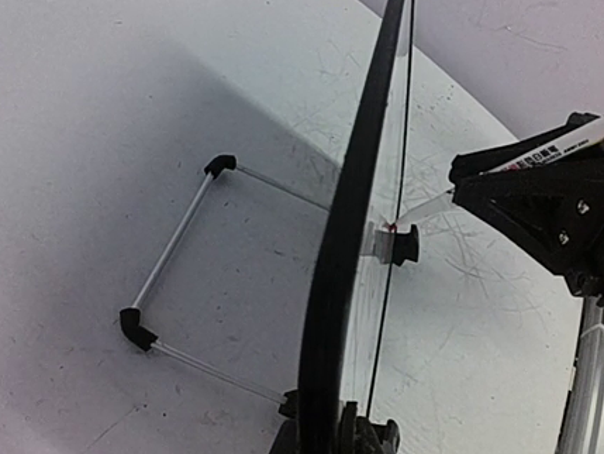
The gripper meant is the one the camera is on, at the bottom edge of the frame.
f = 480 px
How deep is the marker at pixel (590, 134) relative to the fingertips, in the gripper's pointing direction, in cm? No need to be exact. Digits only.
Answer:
13
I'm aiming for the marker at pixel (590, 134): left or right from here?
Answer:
right
